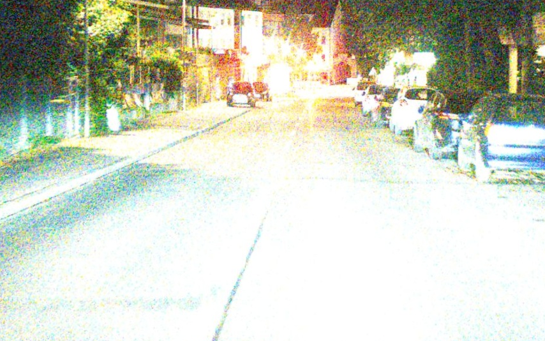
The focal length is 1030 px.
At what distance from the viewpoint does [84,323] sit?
6860mm

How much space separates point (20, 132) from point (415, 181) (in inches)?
339

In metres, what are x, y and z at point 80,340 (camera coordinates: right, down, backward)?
(-1.16, 0.97, -6.45)

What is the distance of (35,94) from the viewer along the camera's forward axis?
22.1 m

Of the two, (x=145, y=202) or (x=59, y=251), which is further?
(x=145, y=202)

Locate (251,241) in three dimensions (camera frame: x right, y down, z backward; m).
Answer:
(-0.19, 0.65, -10.07)

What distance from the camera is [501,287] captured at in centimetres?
777

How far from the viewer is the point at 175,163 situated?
20633 millimetres

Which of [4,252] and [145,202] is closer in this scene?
[4,252]

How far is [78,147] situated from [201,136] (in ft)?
24.3

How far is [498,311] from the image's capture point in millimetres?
7002

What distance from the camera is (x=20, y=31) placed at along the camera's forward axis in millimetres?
20936

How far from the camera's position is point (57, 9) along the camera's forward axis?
21.0m

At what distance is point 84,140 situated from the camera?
25.7 meters

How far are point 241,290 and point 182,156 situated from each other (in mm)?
14859

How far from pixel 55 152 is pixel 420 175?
27.3 feet

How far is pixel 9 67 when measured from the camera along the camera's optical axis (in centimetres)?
2078

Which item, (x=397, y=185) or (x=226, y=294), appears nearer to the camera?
(x=226, y=294)

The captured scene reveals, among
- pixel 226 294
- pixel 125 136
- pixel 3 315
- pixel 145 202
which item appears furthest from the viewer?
pixel 125 136

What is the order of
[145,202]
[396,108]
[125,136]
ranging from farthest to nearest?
1. [396,108]
2. [125,136]
3. [145,202]

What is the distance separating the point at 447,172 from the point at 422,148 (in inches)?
262

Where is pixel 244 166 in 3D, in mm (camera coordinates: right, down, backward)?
(-521, -76, -19136)

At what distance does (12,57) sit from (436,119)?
8.82 metres
